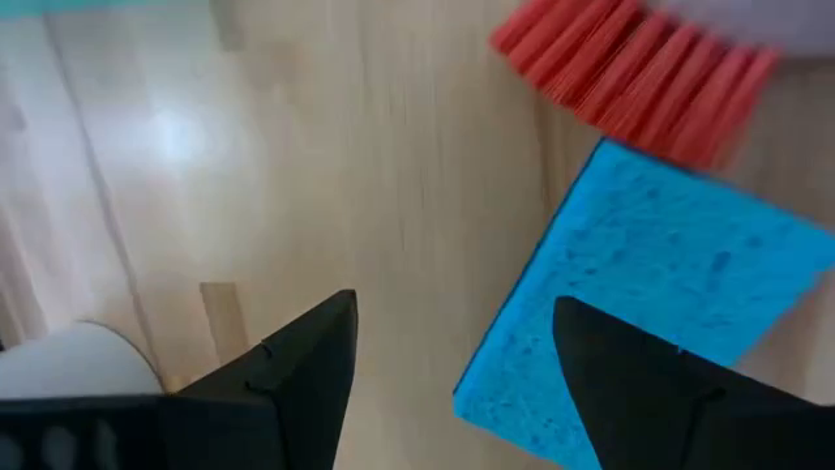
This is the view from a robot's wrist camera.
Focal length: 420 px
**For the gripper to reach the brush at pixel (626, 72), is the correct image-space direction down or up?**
up

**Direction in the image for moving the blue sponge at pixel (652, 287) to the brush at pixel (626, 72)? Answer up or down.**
up

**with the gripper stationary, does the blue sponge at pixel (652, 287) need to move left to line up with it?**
yes

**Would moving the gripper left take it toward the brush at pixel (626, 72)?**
no

